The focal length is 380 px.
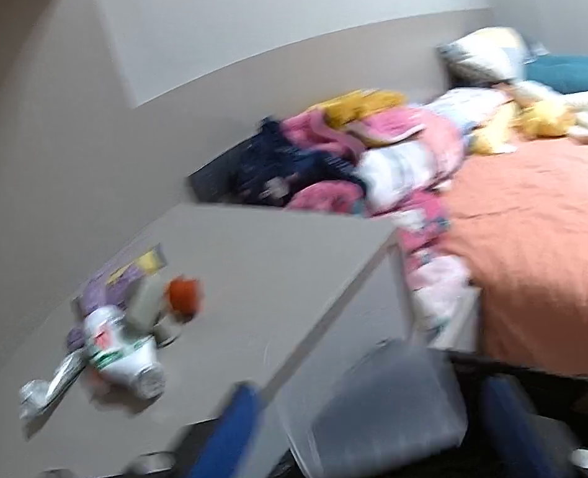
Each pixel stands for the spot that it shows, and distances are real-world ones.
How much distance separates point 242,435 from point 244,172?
0.71 meters

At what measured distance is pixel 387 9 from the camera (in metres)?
1.19

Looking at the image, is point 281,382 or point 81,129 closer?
point 281,382

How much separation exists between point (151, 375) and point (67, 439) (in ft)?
0.47

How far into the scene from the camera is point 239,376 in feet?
1.00

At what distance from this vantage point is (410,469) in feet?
1.37

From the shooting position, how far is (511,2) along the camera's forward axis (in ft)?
6.40

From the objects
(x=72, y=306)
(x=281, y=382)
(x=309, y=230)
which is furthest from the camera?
(x=72, y=306)

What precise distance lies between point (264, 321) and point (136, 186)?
0.46 meters

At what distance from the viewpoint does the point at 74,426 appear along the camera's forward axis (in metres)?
0.32

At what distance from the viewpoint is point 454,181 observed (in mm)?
1013

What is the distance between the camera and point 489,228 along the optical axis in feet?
2.60

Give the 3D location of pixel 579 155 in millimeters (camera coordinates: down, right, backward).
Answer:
(-301, 878, -943)

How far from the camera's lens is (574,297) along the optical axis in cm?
58.4

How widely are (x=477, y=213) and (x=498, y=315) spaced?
10.83 inches

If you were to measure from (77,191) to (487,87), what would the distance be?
1673mm

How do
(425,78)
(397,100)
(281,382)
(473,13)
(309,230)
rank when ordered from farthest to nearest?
(473,13) > (425,78) > (397,100) > (309,230) > (281,382)

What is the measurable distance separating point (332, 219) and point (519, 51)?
1.68m

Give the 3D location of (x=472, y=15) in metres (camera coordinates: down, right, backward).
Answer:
(-1.367, 0.957, -1.794)

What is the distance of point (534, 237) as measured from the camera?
0.72m

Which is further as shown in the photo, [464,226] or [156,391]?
[464,226]

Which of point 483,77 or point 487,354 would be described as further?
point 483,77

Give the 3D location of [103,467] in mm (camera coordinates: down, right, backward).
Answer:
(191, -184, -266)
